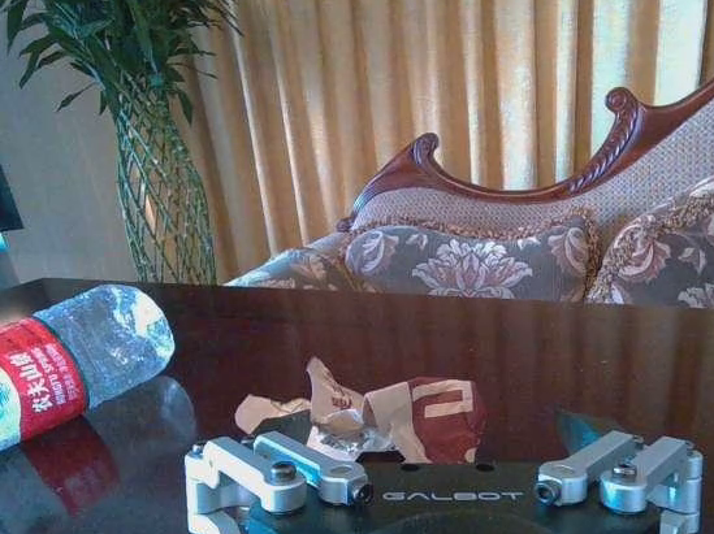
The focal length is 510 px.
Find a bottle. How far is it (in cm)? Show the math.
Position in the image: (85, 350)
Edge pixels: (48, 308), (93, 406)
Size in the image = √((93 − 48)² + (406 − 308)²) = 108 px
True size ≈ 6.4 cm
Depth = focal length × true size ÷ size in the image = 510 × 6.4 ÷ 108 = 30.2 cm
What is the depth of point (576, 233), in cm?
131.4
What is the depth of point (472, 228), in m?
1.492
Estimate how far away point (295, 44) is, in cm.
218.5
